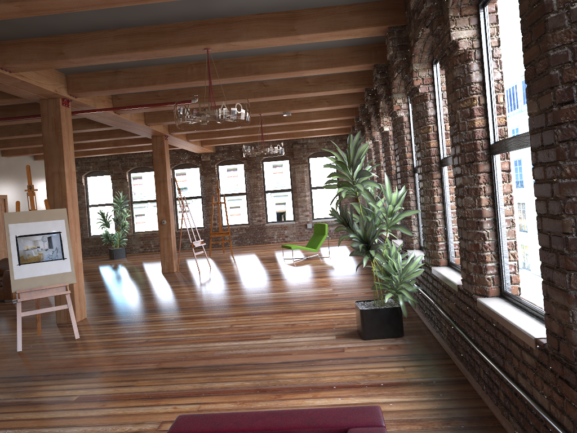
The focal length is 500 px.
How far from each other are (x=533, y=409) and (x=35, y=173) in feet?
48.6

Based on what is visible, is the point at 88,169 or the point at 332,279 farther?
the point at 88,169

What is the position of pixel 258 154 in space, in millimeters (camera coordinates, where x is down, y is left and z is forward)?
(-776, 594, 10030)

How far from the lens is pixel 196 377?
169 inches

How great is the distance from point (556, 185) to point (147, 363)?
3.99 meters

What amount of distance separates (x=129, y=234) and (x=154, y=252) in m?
1.00

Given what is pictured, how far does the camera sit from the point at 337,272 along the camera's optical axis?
942 cm

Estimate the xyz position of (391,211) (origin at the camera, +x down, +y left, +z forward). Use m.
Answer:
(0.18, -0.98, 4.78)

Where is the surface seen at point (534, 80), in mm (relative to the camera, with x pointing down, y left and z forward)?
(-517, -1125, 2284)

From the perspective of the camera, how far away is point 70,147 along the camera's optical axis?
700 centimetres

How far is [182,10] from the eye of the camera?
4909 millimetres

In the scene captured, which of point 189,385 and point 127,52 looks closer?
point 189,385

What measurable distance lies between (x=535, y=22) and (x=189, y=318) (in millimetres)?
5482

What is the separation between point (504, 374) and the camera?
9.63ft

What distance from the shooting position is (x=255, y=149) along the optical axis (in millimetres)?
9272

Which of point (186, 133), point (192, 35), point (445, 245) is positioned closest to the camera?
point (445, 245)

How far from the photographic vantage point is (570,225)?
2073 millimetres

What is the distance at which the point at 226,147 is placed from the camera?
1595cm

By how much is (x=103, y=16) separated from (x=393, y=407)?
433 cm

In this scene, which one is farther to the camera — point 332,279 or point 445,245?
point 332,279

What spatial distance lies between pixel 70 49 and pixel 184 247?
11333 mm

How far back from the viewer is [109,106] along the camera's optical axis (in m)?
8.13

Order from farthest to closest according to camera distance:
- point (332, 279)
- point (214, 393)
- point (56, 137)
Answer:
point (332, 279) > point (56, 137) > point (214, 393)
